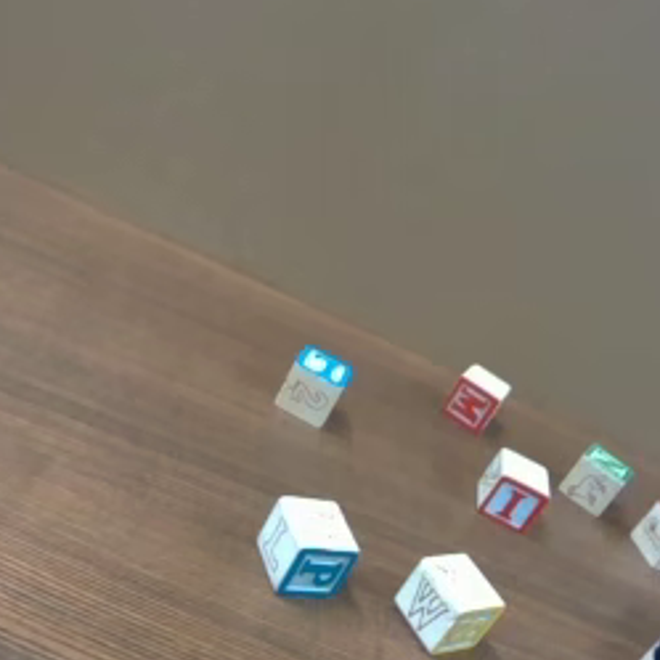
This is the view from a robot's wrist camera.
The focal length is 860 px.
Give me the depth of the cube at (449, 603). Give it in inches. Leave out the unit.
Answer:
14.4
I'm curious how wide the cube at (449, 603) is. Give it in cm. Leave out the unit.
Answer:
3.7
